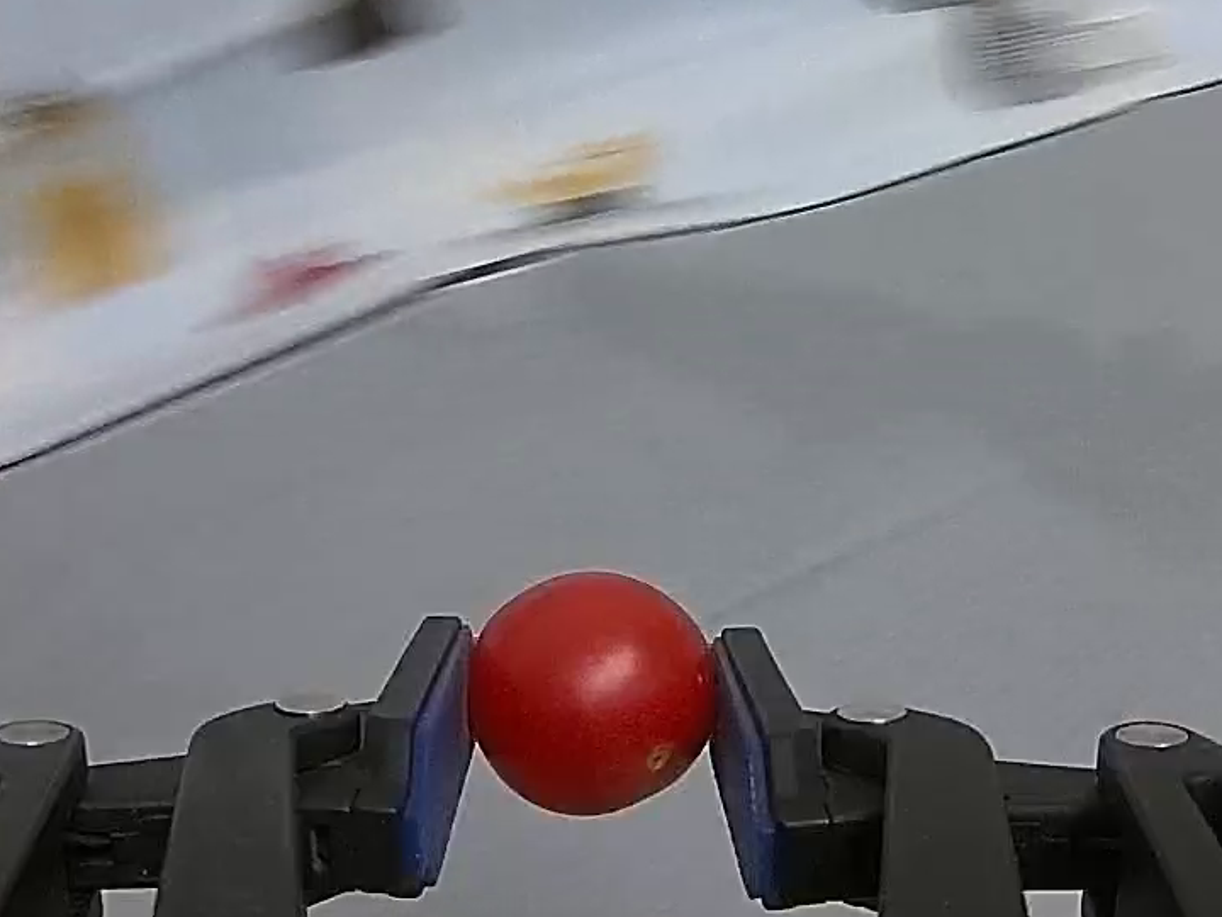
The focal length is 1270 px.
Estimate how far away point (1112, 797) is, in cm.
8.5
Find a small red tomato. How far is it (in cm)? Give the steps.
Location: (588, 691)
Edges: (593, 573), (593, 815)
Apparent size = 815 − 573 = 242 px
Physical size ≈ 2.6 cm
Distance = focal length × physical size ÷ apparent size = 1270 × 2.6 ÷ 242 = 13.6 cm
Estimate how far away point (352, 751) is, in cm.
10.3
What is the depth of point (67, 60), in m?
0.559
